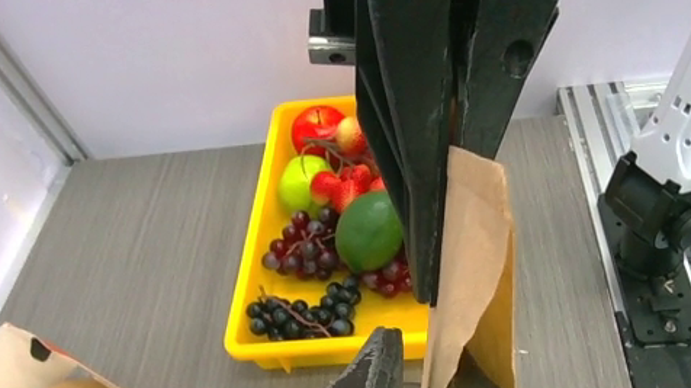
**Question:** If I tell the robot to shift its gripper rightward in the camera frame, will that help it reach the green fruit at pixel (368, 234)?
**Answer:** no

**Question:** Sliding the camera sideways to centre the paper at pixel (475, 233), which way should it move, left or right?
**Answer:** right

